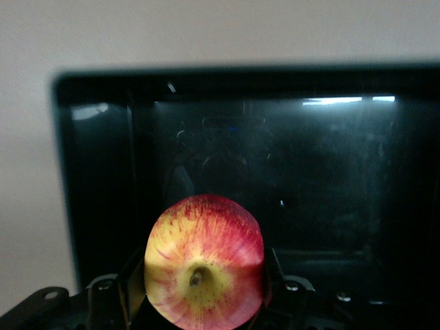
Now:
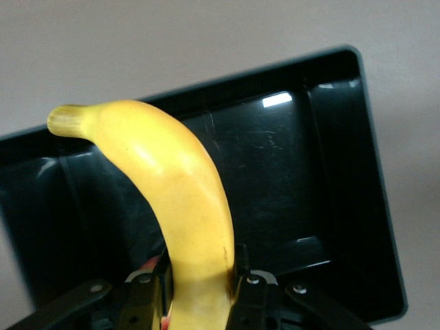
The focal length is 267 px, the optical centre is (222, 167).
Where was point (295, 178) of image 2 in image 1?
[394, 201]
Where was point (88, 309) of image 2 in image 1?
on the gripper
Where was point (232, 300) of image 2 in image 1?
moved
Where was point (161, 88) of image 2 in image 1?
[268, 53]
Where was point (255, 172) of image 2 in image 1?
[349, 182]
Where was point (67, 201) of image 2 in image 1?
[124, 161]
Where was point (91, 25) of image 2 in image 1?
out of view
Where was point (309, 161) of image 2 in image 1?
[417, 186]
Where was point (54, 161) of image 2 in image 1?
[120, 112]
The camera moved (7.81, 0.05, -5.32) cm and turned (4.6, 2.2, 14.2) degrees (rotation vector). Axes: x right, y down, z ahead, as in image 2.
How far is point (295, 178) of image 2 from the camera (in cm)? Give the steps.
Match in image 1: (394, 201)
Lens distortion: small
With the camera's turn undone = (394, 201) rotated by (-4.6, -2.2, -14.2) degrees = (387, 180)
Disparity in x = 387 - 295 = 92 px
Pixels from centre = 387 - 222 = 165 px
Depth = (focal length * move right - pixels from centre * move ahead) / disparity = (267 * 7.81 - 165 * (-5.32)) / 92 = (2085.27 - (-877.8)) / 92 = 2963.07 / 92 = 32.2 cm
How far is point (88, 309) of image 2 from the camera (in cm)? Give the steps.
Match in image 1: it moves with the camera, so can't triangulate
Depth ~ 9.9 cm
